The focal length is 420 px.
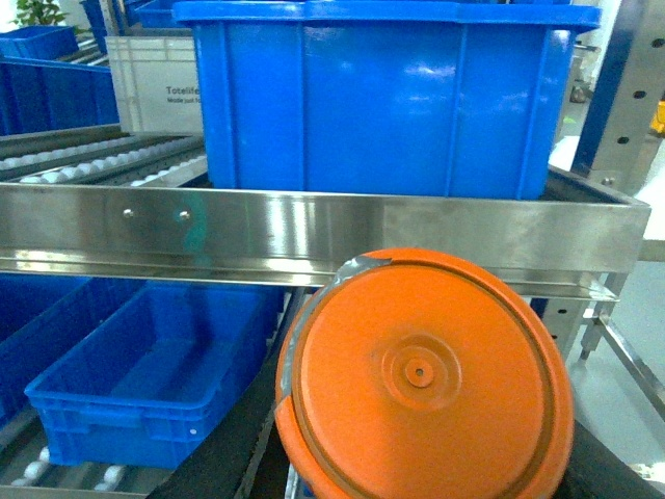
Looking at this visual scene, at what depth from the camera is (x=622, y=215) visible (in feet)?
1.242

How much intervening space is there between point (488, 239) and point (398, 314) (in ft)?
1.149

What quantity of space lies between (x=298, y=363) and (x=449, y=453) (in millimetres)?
26

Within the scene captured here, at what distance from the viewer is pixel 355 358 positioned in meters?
0.065

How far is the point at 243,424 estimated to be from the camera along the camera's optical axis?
0.065 m

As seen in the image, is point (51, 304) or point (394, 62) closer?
point (394, 62)

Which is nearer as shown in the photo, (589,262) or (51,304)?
(589,262)

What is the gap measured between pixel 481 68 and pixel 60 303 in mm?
1044

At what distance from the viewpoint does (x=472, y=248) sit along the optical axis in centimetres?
39.4

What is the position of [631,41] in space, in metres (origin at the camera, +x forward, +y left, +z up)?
(0.427, -0.300, 0.225)

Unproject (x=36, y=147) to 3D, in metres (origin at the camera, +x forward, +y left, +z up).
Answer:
(0.819, 0.597, 0.222)

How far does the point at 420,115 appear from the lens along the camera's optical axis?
362 mm

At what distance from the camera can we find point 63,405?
0.693m

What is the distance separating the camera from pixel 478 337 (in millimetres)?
65

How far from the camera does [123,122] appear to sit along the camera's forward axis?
1030 millimetres

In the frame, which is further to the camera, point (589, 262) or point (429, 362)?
point (589, 262)

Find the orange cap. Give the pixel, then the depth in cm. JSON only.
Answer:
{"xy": [426, 390], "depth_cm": 6.4}

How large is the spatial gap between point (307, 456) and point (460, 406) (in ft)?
0.080
